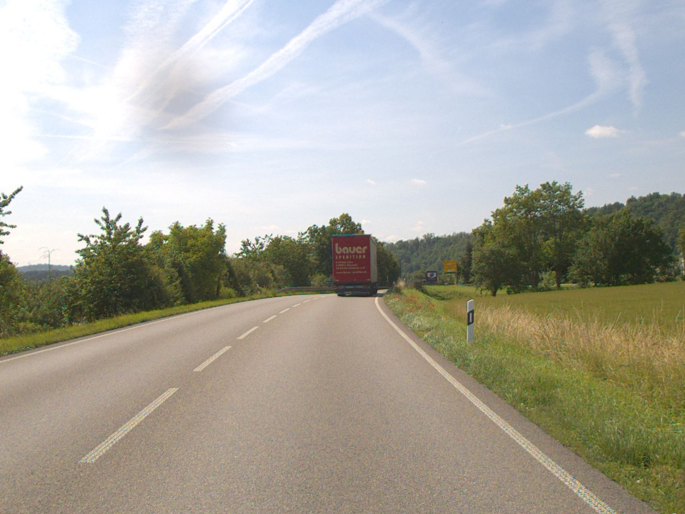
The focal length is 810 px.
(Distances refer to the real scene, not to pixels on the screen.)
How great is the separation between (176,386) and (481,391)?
3966 millimetres

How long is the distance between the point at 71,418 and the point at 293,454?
288cm

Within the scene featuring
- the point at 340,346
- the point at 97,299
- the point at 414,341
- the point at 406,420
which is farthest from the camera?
the point at 97,299

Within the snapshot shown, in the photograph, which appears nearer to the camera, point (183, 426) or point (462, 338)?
point (183, 426)

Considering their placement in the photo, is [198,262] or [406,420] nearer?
[406,420]

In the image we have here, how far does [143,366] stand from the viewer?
12.9 meters

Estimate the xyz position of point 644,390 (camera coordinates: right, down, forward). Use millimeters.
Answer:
(3942, 1653, 10612)

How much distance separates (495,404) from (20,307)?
43062 millimetres

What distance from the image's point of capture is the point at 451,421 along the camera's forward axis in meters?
8.39

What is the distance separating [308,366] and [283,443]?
18.5ft

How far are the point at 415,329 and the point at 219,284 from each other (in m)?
37.8

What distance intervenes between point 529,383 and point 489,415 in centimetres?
189

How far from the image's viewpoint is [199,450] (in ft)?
22.4

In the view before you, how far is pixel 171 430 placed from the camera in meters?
7.67

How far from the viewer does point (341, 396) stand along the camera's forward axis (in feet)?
32.3

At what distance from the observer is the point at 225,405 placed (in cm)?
904

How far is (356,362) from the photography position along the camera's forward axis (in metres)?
13.5

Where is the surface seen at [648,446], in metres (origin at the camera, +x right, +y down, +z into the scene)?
(2.54, 1.50, 6.76)

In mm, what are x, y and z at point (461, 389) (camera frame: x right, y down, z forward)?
(1560, 1650, 10608)

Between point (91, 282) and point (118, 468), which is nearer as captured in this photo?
point (118, 468)

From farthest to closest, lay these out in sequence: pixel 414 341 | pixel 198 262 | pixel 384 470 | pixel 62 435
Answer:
1. pixel 198 262
2. pixel 414 341
3. pixel 62 435
4. pixel 384 470

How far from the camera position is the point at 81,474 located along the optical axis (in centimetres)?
590

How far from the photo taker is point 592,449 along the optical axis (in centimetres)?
709
